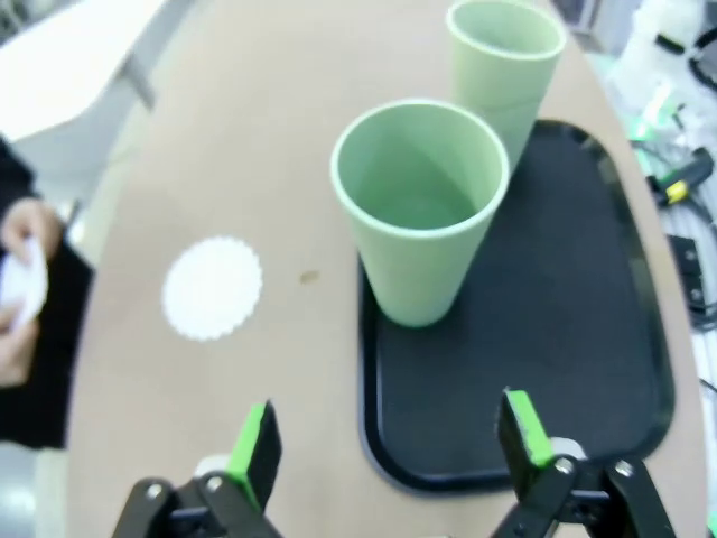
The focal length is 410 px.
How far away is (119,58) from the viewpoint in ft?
1.914

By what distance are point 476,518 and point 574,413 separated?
4.34 inches

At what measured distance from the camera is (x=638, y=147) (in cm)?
54.4

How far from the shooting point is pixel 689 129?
0.523 m

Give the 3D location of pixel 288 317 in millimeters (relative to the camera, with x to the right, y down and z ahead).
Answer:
(-58, 35, 337)

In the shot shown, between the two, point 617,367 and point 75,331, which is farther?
point 75,331

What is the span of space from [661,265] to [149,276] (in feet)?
1.639

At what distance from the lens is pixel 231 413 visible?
0.308m

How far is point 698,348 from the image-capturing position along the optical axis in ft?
1.341

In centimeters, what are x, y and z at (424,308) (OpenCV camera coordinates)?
(4.5, 2.2, 27.6)

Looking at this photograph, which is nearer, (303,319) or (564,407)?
(564,407)

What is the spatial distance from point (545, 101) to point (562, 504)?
0.455 m

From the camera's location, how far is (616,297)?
312 millimetres

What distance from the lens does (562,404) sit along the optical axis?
0.925 feet

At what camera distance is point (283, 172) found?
40.2 centimetres

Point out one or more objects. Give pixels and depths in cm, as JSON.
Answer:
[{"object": "white scalloped coaster", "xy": [214, 287], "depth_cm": 35.6}]

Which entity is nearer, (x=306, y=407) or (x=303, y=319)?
(x=306, y=407)

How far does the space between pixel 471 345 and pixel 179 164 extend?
1.190ft
